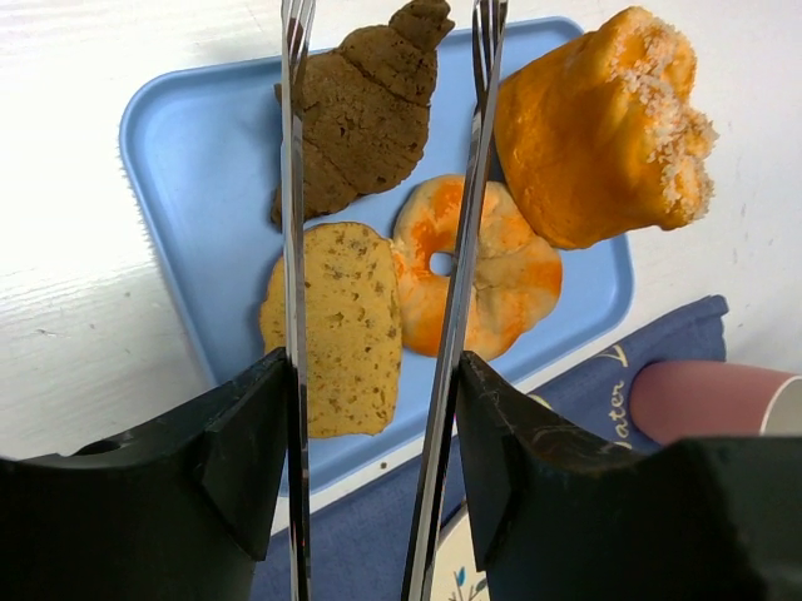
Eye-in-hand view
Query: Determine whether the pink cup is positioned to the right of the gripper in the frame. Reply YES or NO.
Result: YES.
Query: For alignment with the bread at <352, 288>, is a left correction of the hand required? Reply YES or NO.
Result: YES.
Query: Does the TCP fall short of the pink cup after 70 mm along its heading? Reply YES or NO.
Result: YES.
